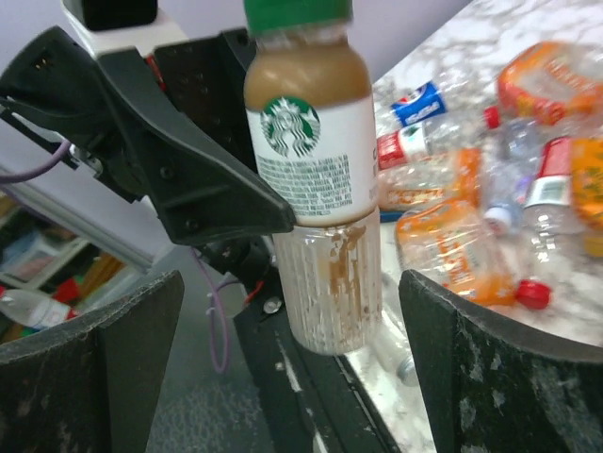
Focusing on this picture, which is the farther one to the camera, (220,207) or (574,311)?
(574,311)

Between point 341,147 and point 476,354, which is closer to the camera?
point 476,354

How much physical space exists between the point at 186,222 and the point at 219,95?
79mm

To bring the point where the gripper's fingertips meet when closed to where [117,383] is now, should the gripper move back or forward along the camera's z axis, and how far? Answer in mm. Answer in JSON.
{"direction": "back", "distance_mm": 52}

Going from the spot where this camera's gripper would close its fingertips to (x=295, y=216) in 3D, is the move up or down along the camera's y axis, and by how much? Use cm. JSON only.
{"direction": "up", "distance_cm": 2.5}

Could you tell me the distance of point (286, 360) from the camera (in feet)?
1.734

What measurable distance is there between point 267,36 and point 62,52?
0.176 m

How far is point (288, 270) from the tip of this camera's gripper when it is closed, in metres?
0.026

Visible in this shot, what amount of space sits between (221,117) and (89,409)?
170mm

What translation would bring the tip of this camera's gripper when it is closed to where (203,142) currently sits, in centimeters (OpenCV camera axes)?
(-4.0, -5.9, 1.7)

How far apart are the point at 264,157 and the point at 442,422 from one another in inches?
4.34

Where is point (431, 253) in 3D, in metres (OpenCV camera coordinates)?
(0.149, 0.028, 0.431)

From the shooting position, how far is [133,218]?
820 mm

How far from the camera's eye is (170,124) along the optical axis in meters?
0.168

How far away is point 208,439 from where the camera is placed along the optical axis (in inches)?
20.55

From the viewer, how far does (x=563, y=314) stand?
381 millimetres

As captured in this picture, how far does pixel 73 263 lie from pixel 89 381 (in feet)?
8.602

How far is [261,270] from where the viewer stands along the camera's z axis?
24.69 inches

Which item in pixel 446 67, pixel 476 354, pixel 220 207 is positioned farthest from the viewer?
pixel 446 67

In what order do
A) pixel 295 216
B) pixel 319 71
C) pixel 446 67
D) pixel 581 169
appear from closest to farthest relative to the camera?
pixel 319 71, pixel 295 216, pixel 581 169, pixel 446 67

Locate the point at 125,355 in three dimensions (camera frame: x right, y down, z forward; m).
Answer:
(-0.050, 0.035, 0.102)

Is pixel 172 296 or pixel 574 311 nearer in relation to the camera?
pixel 172 296

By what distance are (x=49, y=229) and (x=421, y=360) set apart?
8.548 ft

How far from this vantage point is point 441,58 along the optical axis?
2.395ft

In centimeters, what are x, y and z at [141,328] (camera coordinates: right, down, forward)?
(-5.0, 3.0, 11.2)

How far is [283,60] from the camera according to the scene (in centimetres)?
12.9

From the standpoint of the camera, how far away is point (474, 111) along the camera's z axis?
1.985 ft
